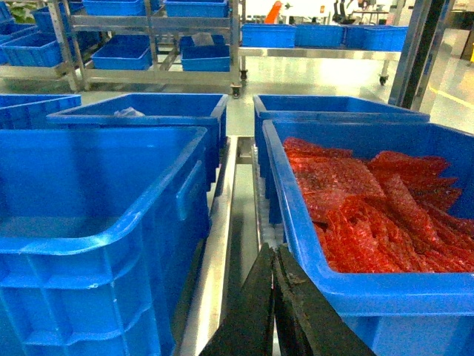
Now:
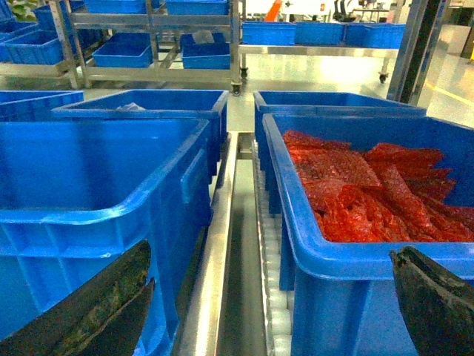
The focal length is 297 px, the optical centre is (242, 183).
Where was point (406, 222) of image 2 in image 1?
[411, 236]
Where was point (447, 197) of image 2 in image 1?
[453, 207]
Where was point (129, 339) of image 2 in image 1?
on the gripper
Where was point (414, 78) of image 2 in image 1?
[417, 82]
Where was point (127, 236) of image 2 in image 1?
[117, 262]
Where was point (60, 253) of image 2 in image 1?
[43, 283]
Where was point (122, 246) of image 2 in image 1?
[111, 275]
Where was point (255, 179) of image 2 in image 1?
[255, 185]
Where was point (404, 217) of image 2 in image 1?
[410, 230]
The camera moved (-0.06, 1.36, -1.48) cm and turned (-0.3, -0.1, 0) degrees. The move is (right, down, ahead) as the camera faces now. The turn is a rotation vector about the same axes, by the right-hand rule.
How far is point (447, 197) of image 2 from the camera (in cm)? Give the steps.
In image 1: (453, 207)
Lens distortion: small
Without the rotation = (453, 207) rotated by (0.3, 0.1, 0) degrees = (454, 205)
Parallax in y = 205 - 197 = 8 px, too small to triangulate
Depth by eye ≈ 51.8 cm
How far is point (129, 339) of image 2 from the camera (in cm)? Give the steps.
In image 1: it moves with the camera, so can't triangulate
Depth by eye ≈ 8.6 cm
